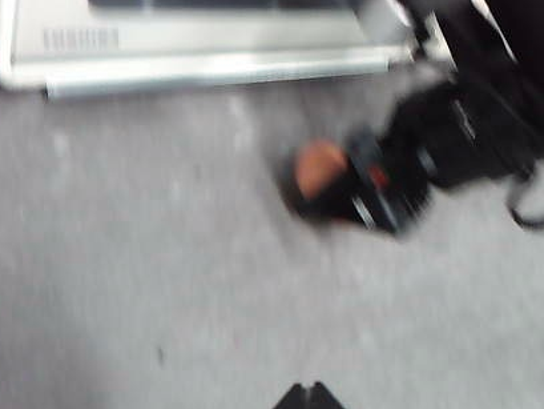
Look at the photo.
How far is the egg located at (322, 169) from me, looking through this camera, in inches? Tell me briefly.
In this image, the depth of the egg located at (322, 169) is roughly 14.9 inches.

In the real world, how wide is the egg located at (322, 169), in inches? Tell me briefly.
To grasp the egg located at (322, 169), the gripper must open about 1.5 inches.

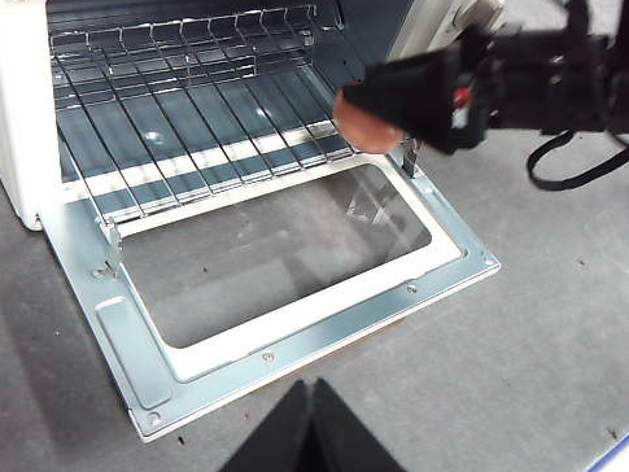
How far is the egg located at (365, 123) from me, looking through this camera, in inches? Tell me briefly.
In this image, the depth of the egg located at (365, 123) is roughly 15.2 inches.

